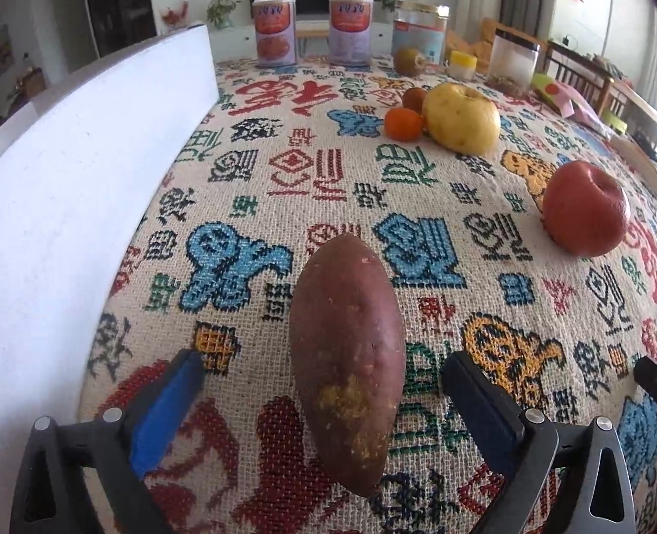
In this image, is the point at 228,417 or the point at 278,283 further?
the point at 278,283

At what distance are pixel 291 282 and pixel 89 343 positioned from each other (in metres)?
0.112

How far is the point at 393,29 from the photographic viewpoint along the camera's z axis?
0.337 meters

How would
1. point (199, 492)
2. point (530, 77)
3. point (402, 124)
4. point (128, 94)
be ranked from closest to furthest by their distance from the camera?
point (199, 492) → point (128, 94) → point (402, 124) → point (530, 77)

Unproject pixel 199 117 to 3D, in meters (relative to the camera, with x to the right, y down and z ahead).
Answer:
(-0.127, -0.150, 0.241)

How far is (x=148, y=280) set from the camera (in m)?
0.134

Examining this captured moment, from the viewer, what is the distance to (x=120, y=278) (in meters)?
0.135

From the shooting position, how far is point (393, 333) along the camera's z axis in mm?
86

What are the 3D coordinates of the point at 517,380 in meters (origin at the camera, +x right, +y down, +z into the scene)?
(0.087, 0.051, 0.104)

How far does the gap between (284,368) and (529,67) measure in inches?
22.44

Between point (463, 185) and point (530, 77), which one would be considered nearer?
point (463, 185)

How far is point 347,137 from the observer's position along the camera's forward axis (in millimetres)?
218

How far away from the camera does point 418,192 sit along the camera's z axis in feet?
0.583

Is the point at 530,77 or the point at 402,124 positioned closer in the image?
the point at 402,124

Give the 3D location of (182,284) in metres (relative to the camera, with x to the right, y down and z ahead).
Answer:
(-0.074, 0.009, 0.133)

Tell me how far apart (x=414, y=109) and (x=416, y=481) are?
29.2 cm

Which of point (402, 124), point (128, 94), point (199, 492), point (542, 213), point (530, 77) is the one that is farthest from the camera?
point (530, 77)

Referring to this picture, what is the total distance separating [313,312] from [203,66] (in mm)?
289

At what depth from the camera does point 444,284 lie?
0.445 feet

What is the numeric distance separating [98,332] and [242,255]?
0.091 metres

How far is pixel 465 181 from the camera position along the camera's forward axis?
0.189 m

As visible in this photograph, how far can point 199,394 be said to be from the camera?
101mm

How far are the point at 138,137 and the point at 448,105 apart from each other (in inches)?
8.71
